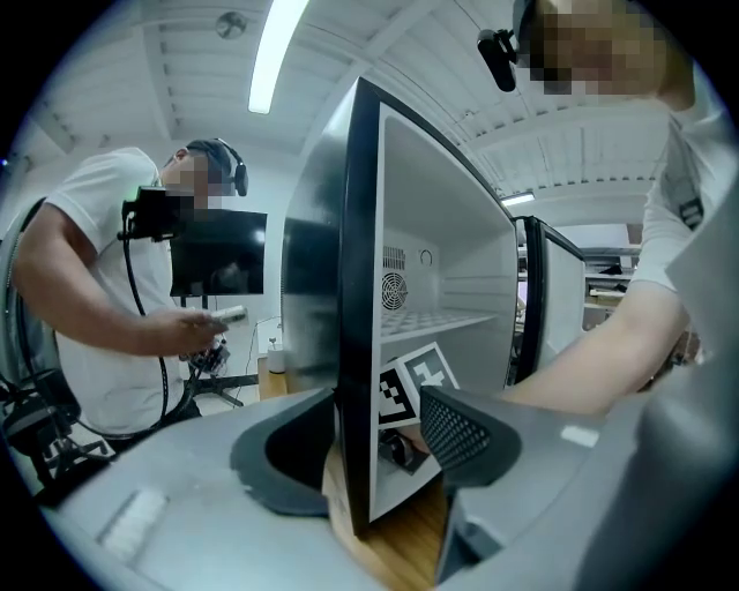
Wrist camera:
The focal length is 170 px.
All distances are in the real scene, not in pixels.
Point (x=260, y=229) lies at a distance from point (x=349, y=241) of about 1.62 m.
Comparing point (x=515, y=261) with point (x=349, y=241), the nearer to the camera is point (x=349, y=241).
Between point (x=345, y=247) and point (x=515, y=261), the distance is 0.39 m.
